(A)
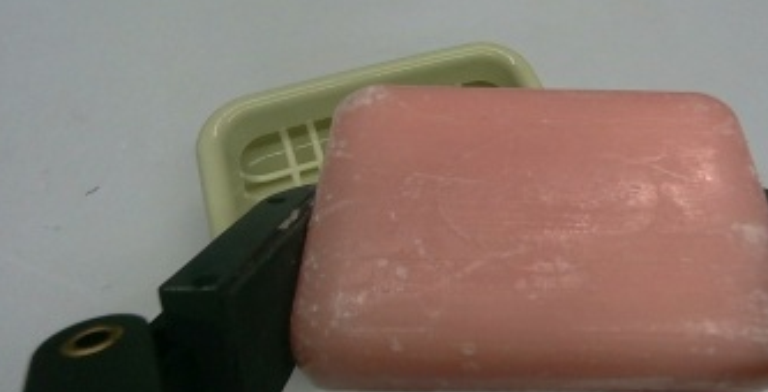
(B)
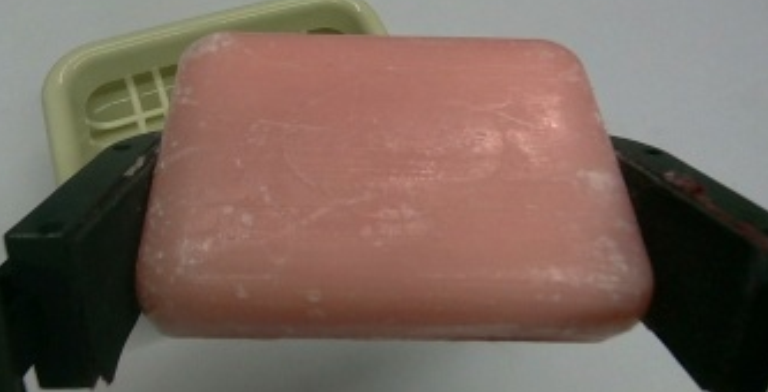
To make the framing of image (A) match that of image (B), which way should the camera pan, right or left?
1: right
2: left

1

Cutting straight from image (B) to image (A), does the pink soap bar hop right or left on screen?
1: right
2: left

1

